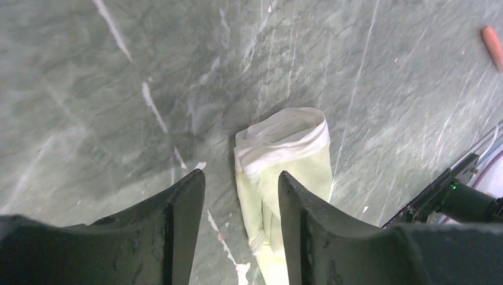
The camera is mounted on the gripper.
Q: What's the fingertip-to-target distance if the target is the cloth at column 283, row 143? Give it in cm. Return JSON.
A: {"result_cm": 3.9}
